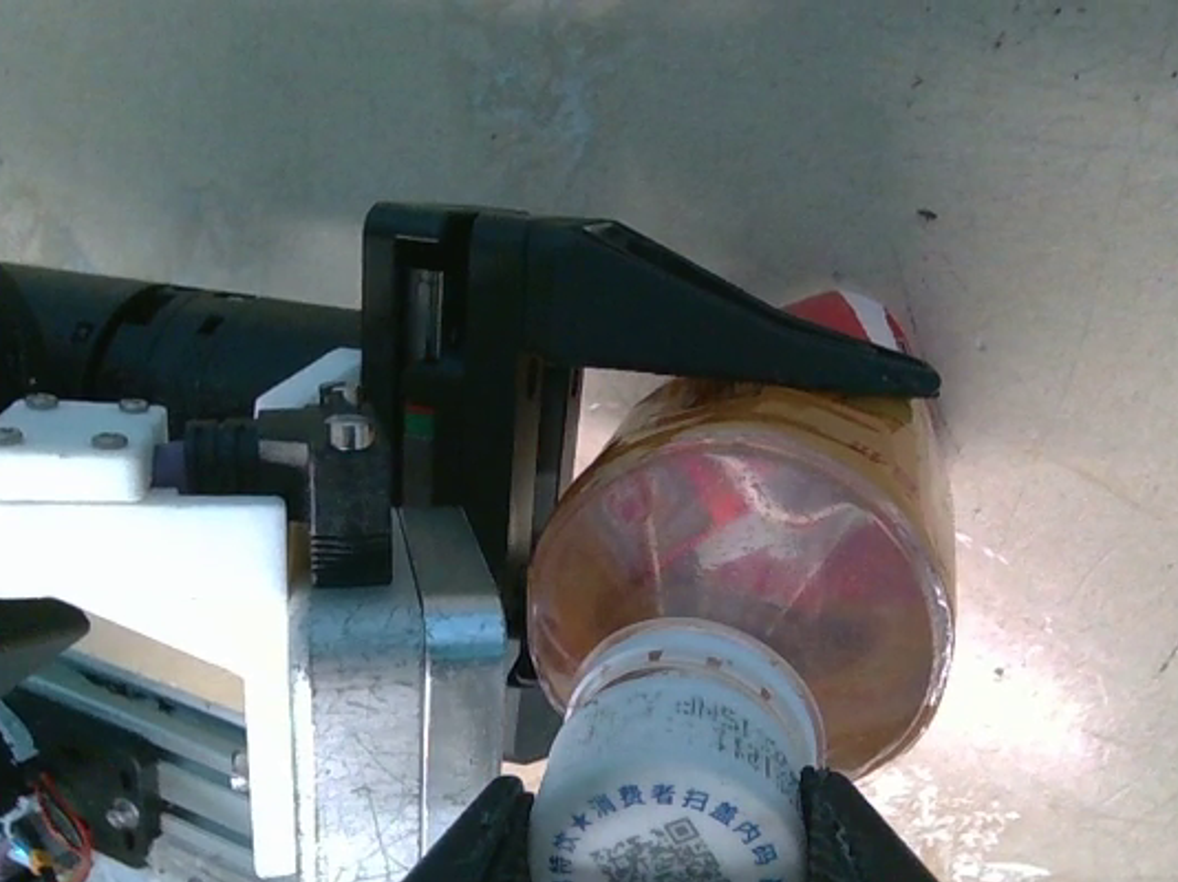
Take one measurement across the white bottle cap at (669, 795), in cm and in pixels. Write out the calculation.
Physical size ≈ 2.6 cm
Edge pixels: (546, 778), (800, 814)
Apparent size = √((800 − 546)² + (814 − 778)²) = 257 px
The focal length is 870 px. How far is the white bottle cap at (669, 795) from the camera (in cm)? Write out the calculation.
Distance from the camera = focal length × physical size / apparent size = 870 × 2.6 / 257 = 8.8 cm
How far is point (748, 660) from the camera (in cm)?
10.3
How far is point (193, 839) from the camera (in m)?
0.417
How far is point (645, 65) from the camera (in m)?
0.251
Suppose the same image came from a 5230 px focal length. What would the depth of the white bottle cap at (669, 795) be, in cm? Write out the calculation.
Distance from the camera = focal length × physical size / apparent size = 5230 × 2.6 / 257 = 52.9 cm
